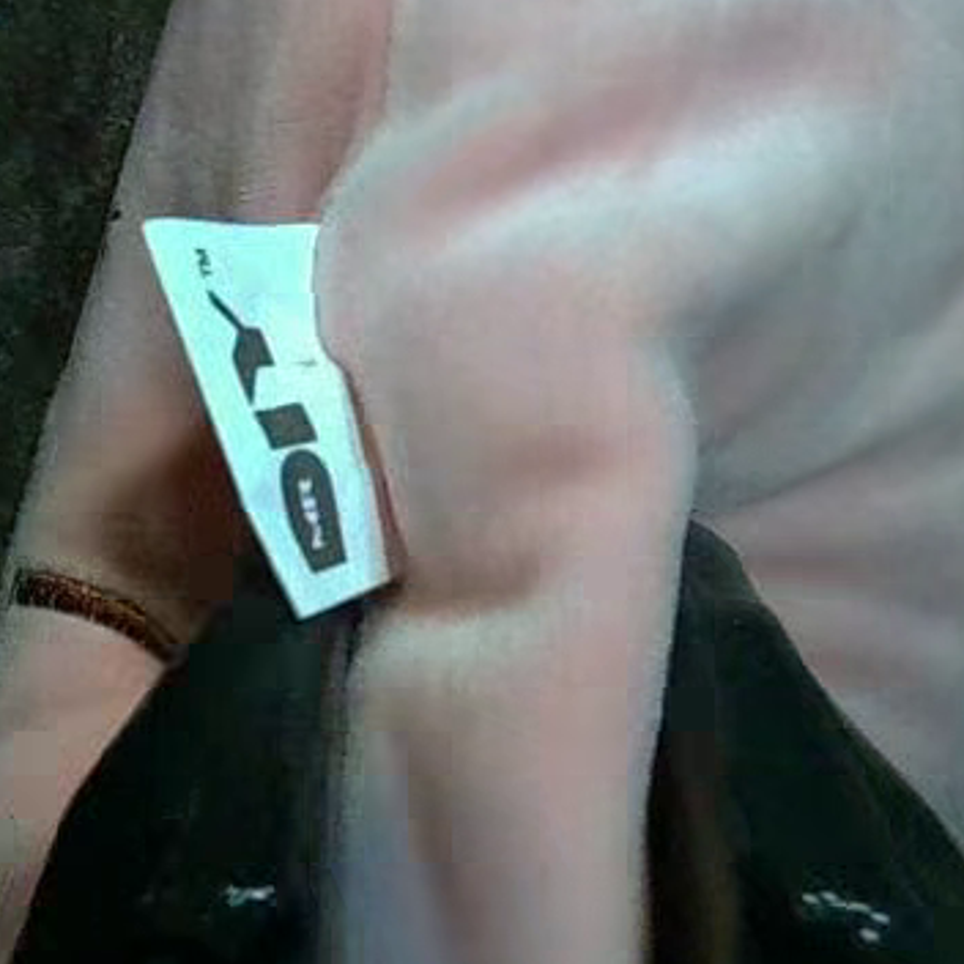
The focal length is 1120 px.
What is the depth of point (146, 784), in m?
0.067
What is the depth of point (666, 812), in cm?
6.6
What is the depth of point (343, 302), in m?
0.086
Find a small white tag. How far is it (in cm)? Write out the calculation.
Location: (239, 283)
Endpoints: (227, 224), (361, 593)
Apparent size = √((361 − 227)² + (593 − 224)²) = 393 px
Physical size ≈ 3.1 cm
Depth = focal length × physical size ÷ apparent size = 1120 × 3.1 ÷ 393 = 8.8 cm
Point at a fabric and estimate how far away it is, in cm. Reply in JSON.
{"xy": [658, 113], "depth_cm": 9.3}
